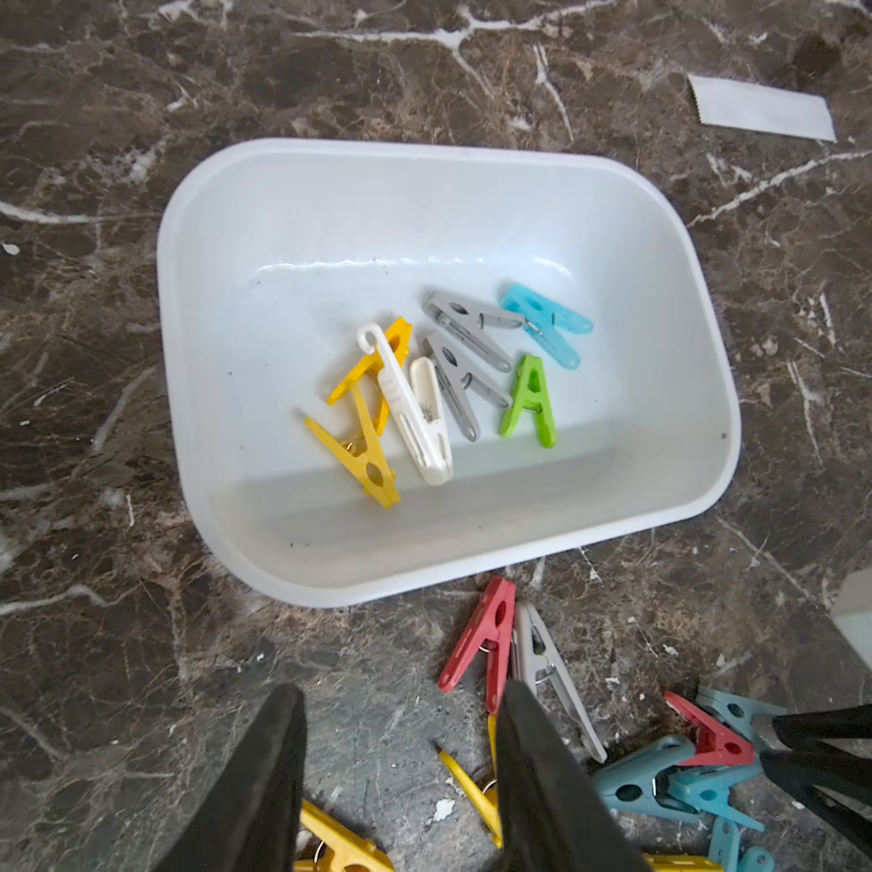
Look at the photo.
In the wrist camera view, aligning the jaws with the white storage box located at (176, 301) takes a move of 74 millimeters to the left and 52 millimeters up.
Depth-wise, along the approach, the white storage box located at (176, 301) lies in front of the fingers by 102 millimeters.
